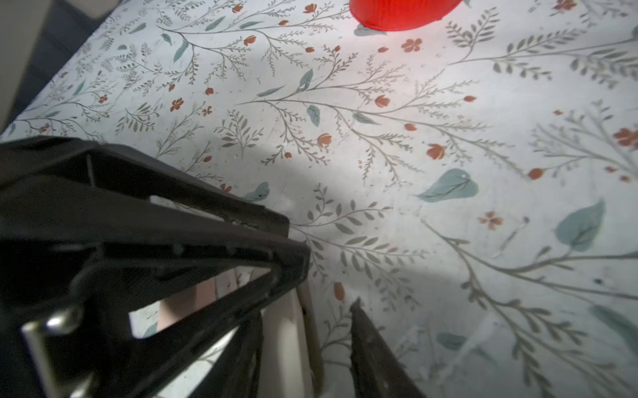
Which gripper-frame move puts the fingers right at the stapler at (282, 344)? left: 10 mm; down: 15 mm; forward: 0 mm
